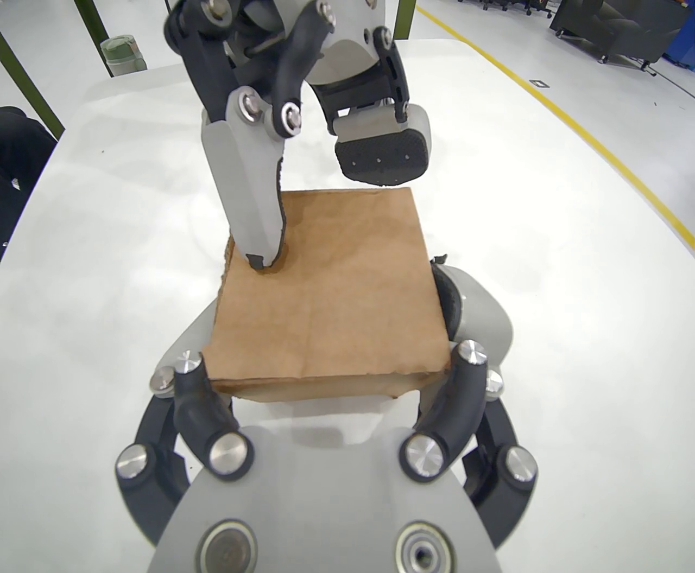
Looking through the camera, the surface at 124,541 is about 11.9 centimeters away.
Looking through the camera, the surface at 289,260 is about 9.7 centimeters away.
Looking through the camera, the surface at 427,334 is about 8.1 centimeters away.
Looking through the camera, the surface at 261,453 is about 6.0 centimeters away.
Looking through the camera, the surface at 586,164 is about 25.1 centimeters away.
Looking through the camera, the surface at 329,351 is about 8.0 centimeters away.
